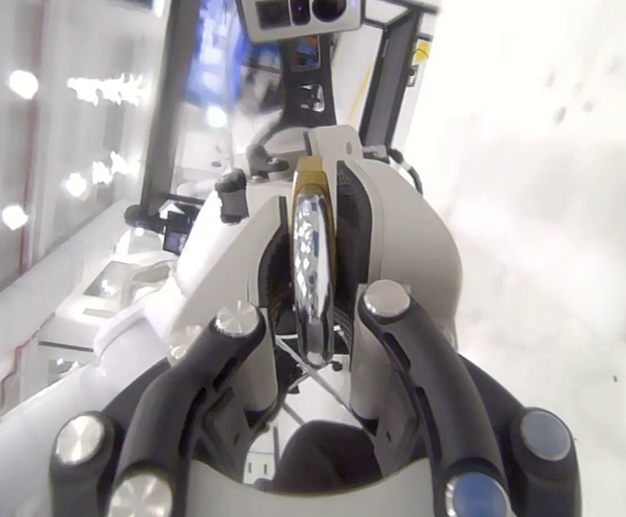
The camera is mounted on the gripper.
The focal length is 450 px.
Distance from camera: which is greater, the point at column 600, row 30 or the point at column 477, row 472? the point at column 600, row 30
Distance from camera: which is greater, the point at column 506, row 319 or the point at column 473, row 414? the point at column 506, row 319
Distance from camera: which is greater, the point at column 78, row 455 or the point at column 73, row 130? the point at column 73, row 130
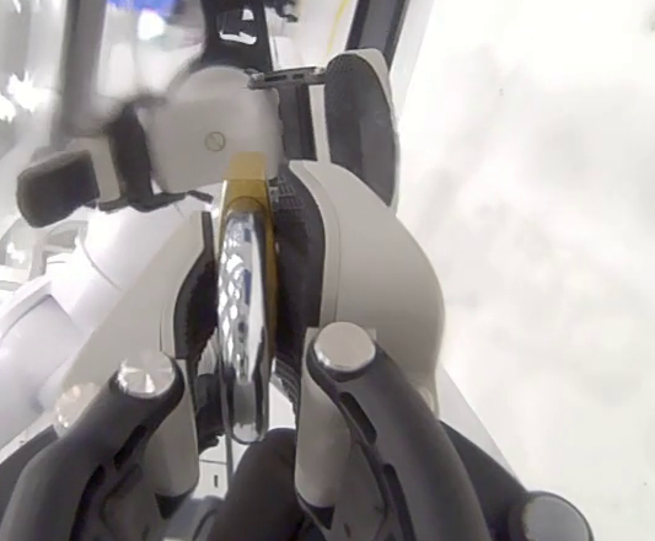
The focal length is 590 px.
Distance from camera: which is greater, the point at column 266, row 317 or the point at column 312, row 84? the point at column 312, row 84
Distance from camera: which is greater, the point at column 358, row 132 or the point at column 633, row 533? the point at column 633, row 533
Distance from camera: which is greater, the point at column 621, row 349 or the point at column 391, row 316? the point at column 621, row 349
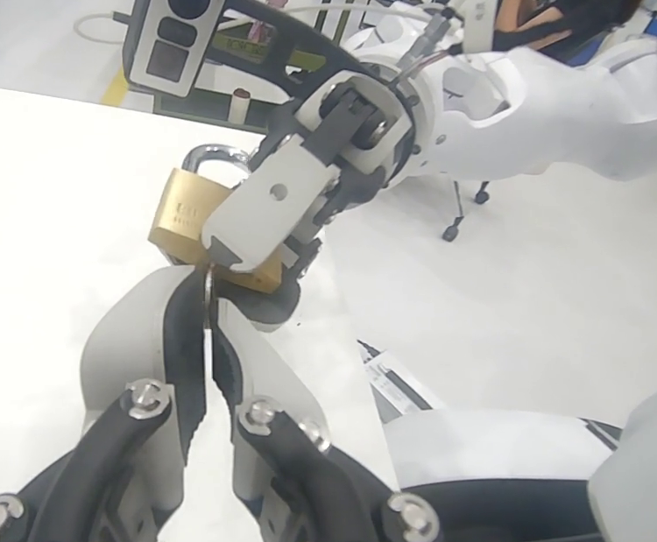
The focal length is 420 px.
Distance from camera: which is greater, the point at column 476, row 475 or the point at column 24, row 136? the point at column 476, row 475
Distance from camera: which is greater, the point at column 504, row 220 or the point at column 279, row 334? the point at column 504, row 220
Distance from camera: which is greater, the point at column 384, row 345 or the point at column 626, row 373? the point at column 626, row 373
